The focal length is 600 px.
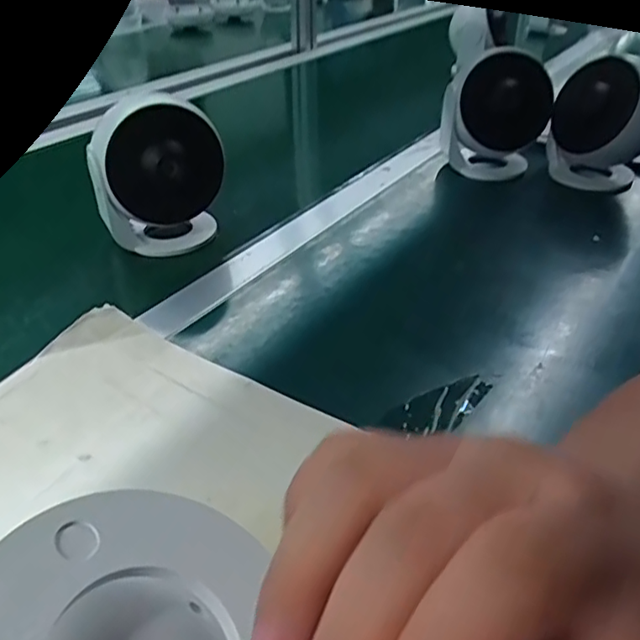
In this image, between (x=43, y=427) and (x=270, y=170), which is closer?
(x=43, y=427)

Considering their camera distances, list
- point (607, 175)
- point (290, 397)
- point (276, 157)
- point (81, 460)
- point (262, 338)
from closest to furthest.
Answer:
point (81, 460)
point (290, 397)
point (262, 338)
point (607, 175)
point (276, 157)

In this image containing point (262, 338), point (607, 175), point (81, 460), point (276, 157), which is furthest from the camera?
point (276, 157)

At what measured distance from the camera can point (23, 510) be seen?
32.3cm

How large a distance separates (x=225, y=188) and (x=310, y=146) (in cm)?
28.8

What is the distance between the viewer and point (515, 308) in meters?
0.48

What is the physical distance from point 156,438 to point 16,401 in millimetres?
101

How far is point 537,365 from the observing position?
0.43 metres

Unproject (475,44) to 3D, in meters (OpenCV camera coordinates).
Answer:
(0.281, -0.496, 1.074)

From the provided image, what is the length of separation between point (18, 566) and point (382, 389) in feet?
0.94

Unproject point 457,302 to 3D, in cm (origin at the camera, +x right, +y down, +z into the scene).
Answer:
(11.2, -1.4, 48.4)

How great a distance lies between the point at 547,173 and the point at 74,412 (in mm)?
621

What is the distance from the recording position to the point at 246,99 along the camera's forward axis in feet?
4.64

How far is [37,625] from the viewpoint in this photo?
5.34 inches

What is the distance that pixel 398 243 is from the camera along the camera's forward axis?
566 millimetres

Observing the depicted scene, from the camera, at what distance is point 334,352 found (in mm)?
430

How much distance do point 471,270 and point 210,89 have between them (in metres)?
1.11

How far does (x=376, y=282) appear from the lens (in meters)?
0.52

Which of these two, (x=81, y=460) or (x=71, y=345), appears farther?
(x=71, y=345)

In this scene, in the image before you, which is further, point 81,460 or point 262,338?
point 262,338

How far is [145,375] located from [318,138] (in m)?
1.07

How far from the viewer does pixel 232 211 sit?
5.133ft

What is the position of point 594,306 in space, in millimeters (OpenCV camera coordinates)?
(223, -11, 484)
